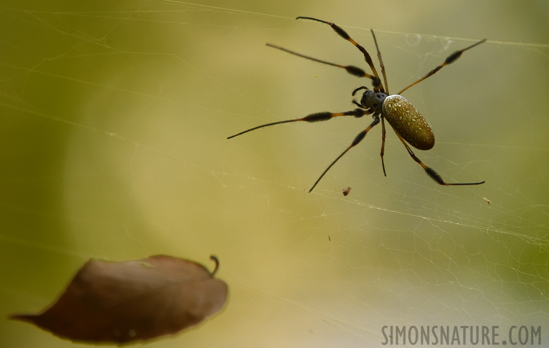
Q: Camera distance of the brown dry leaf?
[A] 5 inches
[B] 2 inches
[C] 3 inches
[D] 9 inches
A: [A] 5 inches
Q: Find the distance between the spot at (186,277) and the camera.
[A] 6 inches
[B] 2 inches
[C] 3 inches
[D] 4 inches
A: [A] 6 inches
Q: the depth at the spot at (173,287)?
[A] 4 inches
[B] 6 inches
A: [B] 6 inches
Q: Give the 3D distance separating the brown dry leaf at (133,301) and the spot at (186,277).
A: 1 inch
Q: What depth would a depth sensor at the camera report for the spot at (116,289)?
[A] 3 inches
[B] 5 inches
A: [B] 5 inches
